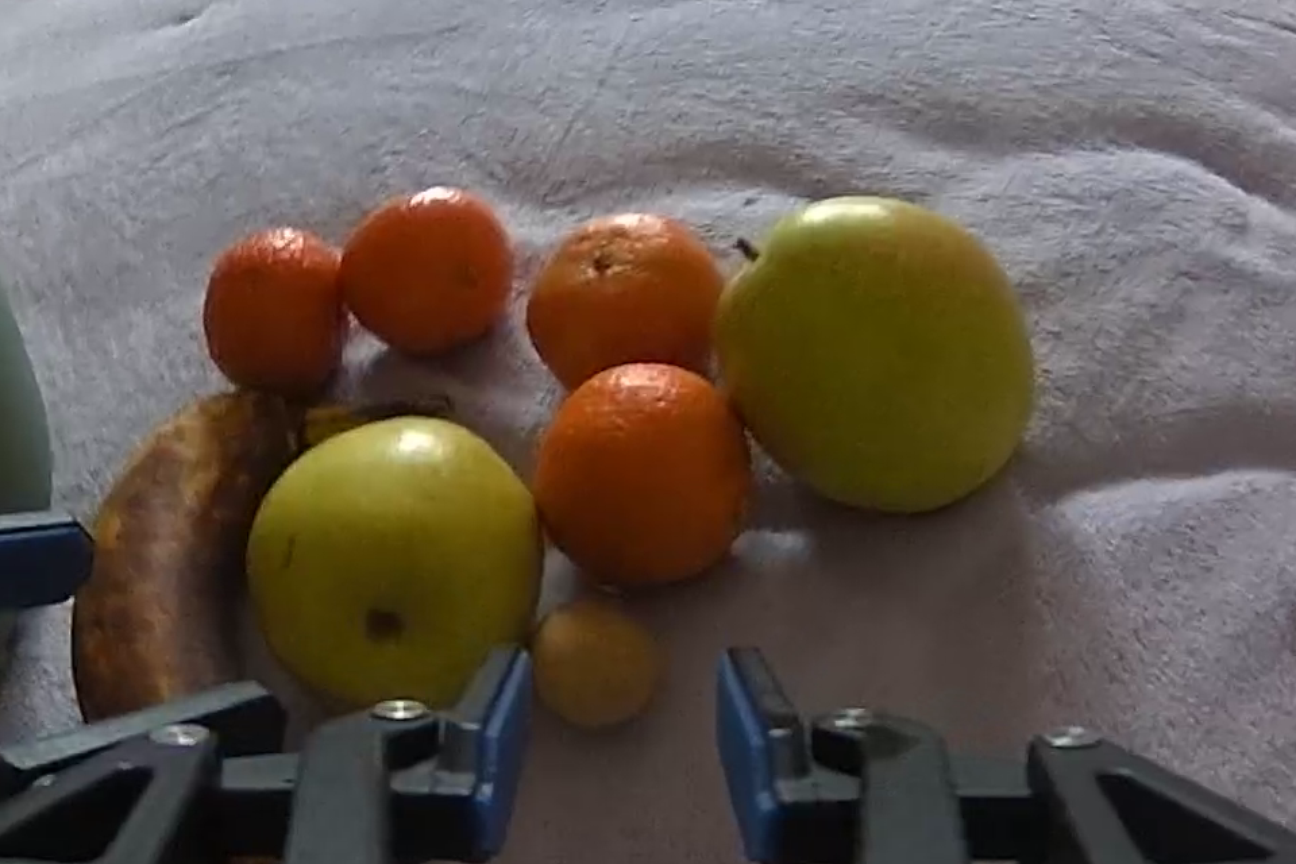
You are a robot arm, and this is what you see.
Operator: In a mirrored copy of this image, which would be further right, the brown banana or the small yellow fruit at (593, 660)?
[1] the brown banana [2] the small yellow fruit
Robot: [1] the brown banana
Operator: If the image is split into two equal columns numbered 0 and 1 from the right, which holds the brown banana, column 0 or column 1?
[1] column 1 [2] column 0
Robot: [1] column 1
